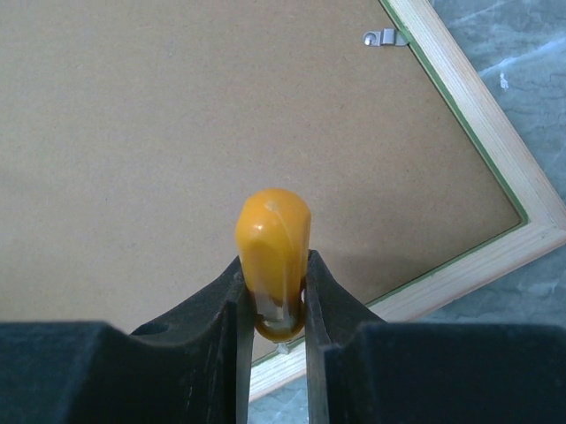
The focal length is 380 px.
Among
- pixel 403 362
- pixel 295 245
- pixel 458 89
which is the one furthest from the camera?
pixel 458 89

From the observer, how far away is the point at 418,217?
7.66 inches

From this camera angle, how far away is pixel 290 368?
0.692 feet

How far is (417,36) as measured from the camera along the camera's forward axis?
192 mm

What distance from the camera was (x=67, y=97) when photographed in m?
0.25

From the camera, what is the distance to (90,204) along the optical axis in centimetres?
24.6

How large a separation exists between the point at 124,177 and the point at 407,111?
6.73 inches

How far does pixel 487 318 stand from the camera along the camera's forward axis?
185 millimetres

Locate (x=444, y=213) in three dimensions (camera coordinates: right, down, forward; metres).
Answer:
(0.082, 0.001, 0.191)

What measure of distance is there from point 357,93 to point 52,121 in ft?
0.65

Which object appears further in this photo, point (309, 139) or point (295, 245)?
point (309, 139)

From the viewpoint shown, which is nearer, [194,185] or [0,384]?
[0,384]

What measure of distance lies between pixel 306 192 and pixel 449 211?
0.245ft

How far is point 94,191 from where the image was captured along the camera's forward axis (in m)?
0.24

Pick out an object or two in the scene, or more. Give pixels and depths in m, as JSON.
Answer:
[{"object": "board", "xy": [134, 132], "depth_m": 0.238}]

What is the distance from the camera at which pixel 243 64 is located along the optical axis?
22.0 centimetres

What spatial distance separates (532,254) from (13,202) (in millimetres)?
314

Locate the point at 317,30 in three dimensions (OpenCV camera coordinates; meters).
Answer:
(0.019, -0.100, 0.209)
